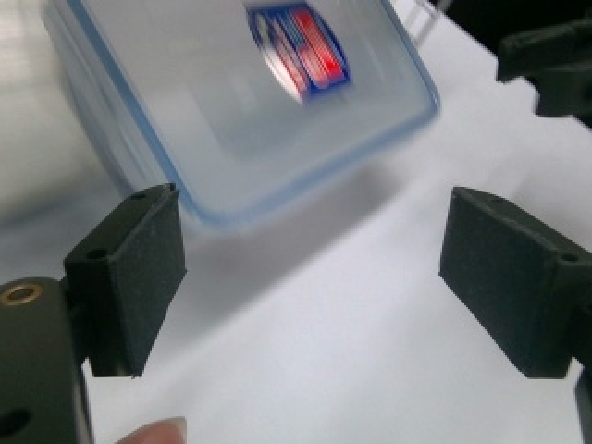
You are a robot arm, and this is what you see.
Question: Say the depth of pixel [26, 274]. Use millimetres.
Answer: About 166 mm.

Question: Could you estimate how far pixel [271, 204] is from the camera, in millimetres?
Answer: The depth is 158 mm.

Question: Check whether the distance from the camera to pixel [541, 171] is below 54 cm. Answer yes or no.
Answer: yes

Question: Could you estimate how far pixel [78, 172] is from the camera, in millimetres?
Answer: Approximately 202 mm.

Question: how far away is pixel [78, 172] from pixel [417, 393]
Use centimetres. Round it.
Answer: ~21 cm

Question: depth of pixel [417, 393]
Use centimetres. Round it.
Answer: It's about 21 cm away.

